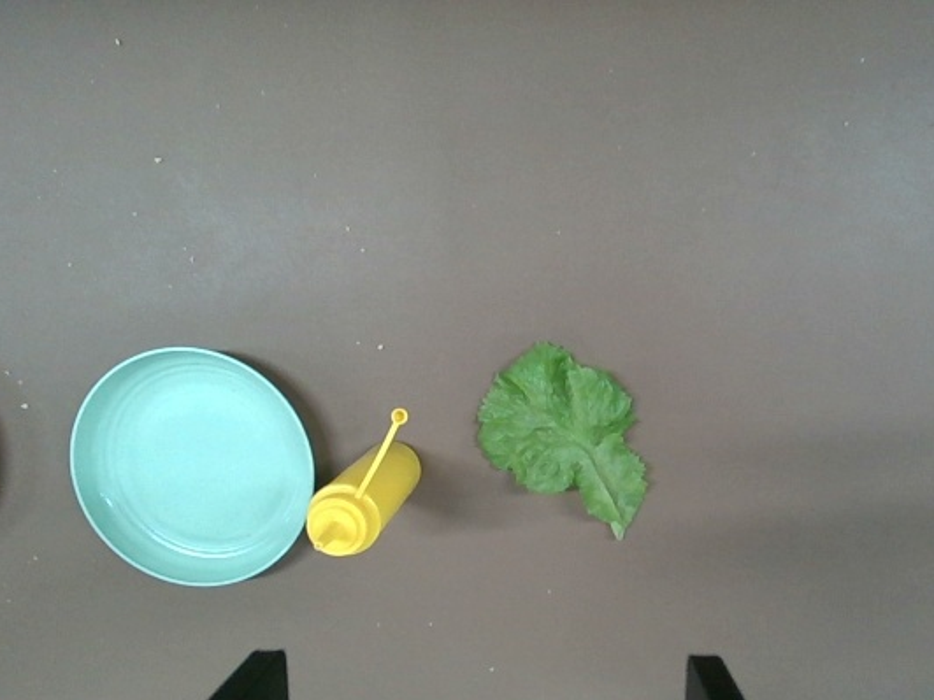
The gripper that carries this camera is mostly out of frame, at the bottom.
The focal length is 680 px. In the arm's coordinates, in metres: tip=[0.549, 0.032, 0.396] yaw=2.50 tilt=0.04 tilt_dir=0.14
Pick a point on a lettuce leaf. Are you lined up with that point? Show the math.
Lettuce leaf: at (555, 416)
Going straight down, the gripper lands at: (533, 429)
Offset right in the picture ≈ 0.018 m
Offset up in the picture ≈ 0.011 m
Picture right, in the arm's axes = (cos(yaw), sin(yaw)) = (cos(2.50), sin(2.50)) = (-0.801, 0.598)
Picture up, in the arm's axes = (-sin(yaw), cos(yaw)) = (-0.598, -0.801)
Move = offset right × picture right + offset up × picture up = 0.018 × (-0.801, 0.598) + 0.011 × (-0.598, -0.801) = (-0.021, 0.002) m
New position = tip + move = (0.549, 0.032) + (-0.021, 0.002) = (0.528, 0.034) m
Length of the move = √((-0.021)² + 0.002²) = 0.021 m
Lined up (within 0.02 m)? 0.021 ≥ 0.02, so no
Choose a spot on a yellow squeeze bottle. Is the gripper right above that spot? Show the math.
Yellow squeeze bottle: at (360, 500)
Going straight down, the gripper lands at: (533, 429)
Offset right in the picture ≈ -0.103 m
Offset up in the picture ≈ -0.023 m
Picture right, in the arm's axes = (cos(yaw), sin(yaw)) = (cos(2.50), sin(2.50)) = (-0.801, 0.598)
Picture up, in the arm's axes = (-sin(yaw), cos(yaw)) = (-0.598, -0.801)
Move = offset right × picture right + offset up × picture up = -0.103 × (-0.801, 0.598) + (-0.023) × (-0.598, -0.801) = (0.096, -0.043) m
New position = tip + move = (0.549, 0.032) + (0.096, -0.043) = (0.645, -0.011) m
Length of the move = √(0.096² + (-0.043)²) = 0.105 m
Lined up (within 0.02 m)? 0.105 ≥ 0.02, so no
